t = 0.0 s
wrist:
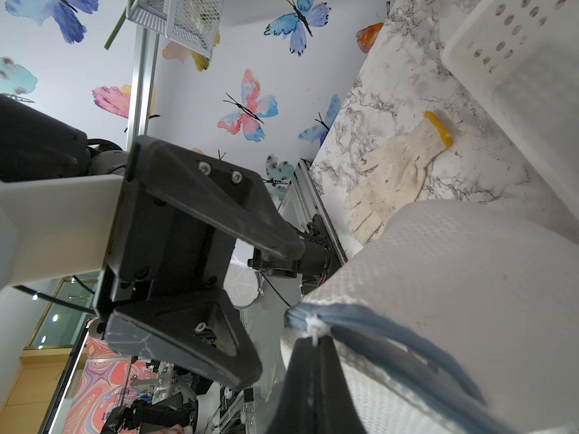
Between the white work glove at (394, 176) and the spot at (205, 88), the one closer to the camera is the white work glove at (394, 176).
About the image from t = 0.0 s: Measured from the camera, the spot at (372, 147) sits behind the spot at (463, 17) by 12.0 cm.
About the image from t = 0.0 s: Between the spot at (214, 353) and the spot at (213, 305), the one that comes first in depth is the spot at (214, 353).
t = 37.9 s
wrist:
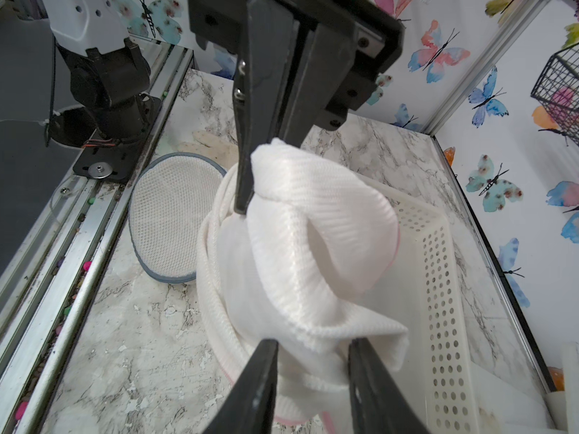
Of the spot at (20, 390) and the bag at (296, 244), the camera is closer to the bag at (296, 244).
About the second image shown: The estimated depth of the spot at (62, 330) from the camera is 29.8 cm.
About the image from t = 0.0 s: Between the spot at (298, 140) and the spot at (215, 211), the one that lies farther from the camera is the spot at (298, 140).
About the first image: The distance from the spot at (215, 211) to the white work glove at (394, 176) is 31.6 cm.
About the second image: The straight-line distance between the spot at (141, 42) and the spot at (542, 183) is 94.0 cm.
